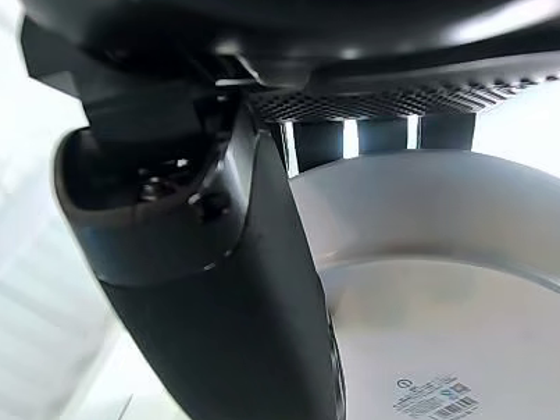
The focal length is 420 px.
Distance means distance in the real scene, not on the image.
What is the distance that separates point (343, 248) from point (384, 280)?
0.45 inches

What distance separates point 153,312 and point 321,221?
4.2 centimetres

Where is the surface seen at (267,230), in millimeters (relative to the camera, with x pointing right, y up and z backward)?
(-2, -3, -64)

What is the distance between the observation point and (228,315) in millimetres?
66

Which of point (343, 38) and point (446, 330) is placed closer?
point (343, 38)

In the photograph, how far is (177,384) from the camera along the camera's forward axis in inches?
2.93

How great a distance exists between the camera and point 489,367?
101mm

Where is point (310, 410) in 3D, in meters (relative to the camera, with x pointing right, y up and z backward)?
(0.006, -0.039, -0.079)

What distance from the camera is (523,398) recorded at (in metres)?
0.10

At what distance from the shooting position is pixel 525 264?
83mm

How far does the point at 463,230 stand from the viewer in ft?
0.28

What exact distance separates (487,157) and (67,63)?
0.271 ft

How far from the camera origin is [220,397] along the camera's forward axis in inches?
2.95

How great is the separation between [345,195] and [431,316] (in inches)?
1.37

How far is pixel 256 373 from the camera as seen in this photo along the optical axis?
0.240 feet

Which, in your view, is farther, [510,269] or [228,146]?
[510,269]

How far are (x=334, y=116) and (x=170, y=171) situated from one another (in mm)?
35

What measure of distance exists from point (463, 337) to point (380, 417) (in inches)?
1.60

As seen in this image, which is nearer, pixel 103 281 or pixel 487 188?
pixel 103 281

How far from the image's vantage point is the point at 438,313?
93mm

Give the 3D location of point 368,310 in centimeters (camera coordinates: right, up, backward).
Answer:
(2.1, -2.4, -9.6)
